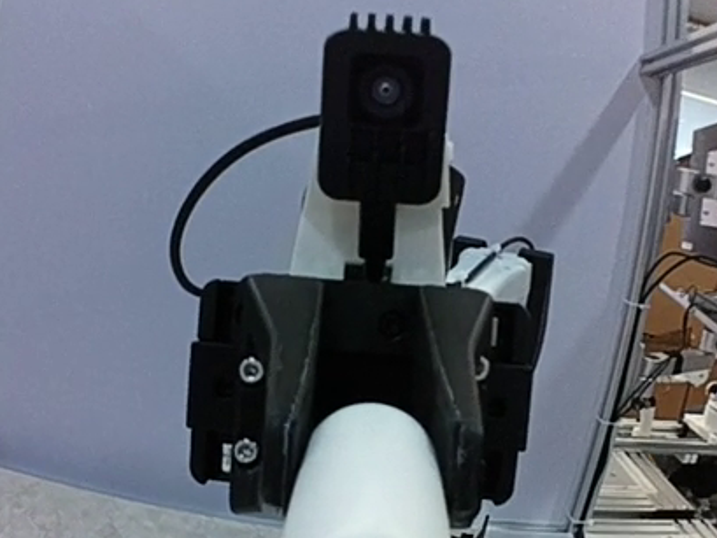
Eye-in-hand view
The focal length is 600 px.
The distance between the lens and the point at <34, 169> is 80.7 centimetres.
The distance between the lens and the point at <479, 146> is 78.3 centimetres.
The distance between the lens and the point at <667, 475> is 114.3 centimetres.
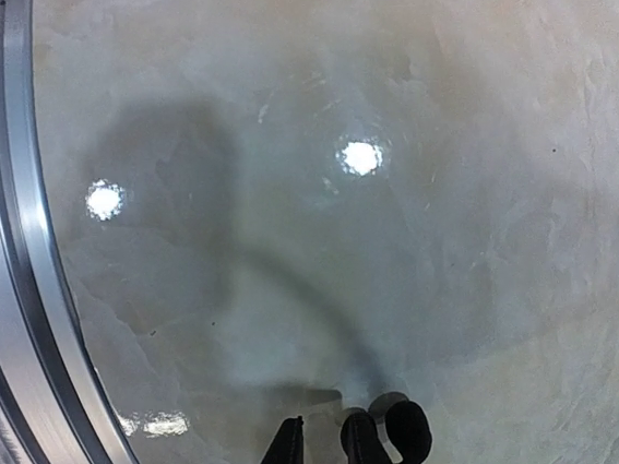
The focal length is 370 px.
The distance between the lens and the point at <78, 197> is 8.6 centimetres.
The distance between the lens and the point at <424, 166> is 9.5 centimetres.
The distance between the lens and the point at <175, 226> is 9.0 centimetres.
